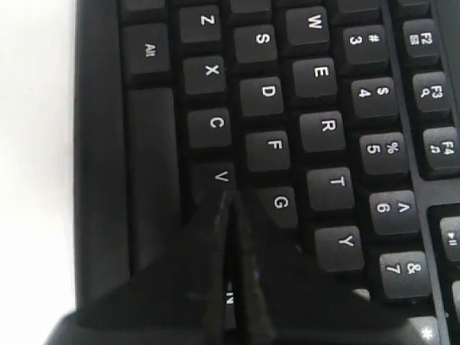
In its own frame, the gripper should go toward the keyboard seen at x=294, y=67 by 23 millimetres right and 42 millimetres up.
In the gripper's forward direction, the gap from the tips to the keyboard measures 41 millimetres.
